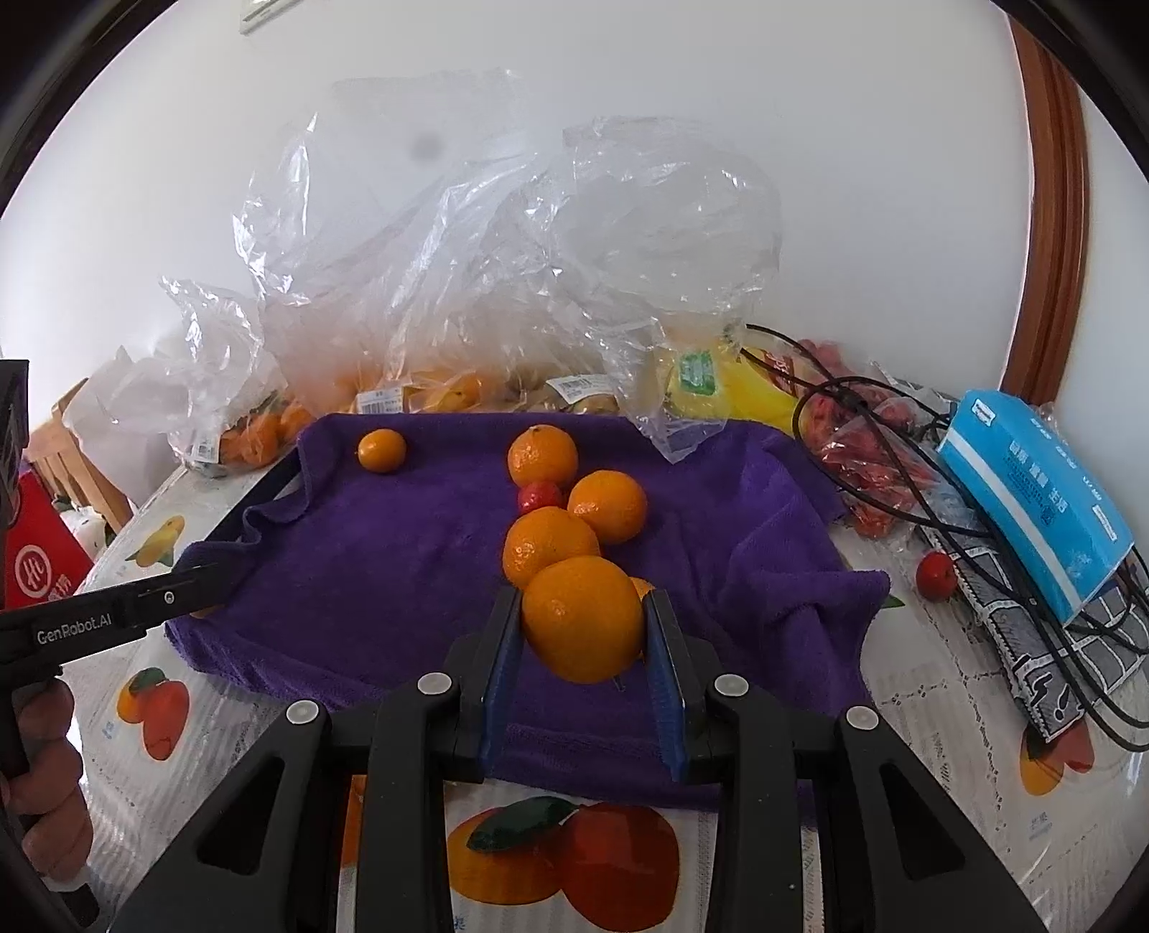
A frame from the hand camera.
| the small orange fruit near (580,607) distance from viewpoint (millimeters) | 101 |
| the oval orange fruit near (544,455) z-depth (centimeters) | 25 |
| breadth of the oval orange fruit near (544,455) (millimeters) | 42 |
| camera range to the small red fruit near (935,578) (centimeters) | 18 |
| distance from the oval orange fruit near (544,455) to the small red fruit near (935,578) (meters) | 0.23 |
